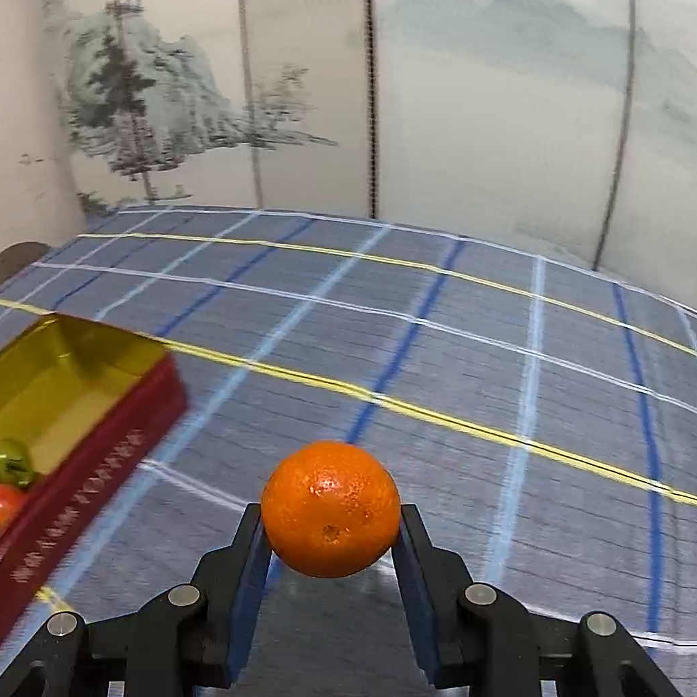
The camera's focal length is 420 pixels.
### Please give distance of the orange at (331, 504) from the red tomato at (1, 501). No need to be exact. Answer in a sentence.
They're about 23 centimeters apart.

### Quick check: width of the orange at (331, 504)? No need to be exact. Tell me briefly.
Approximately 4 centimeters.

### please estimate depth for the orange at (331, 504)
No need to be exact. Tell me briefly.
Approximately 10 centimeters.

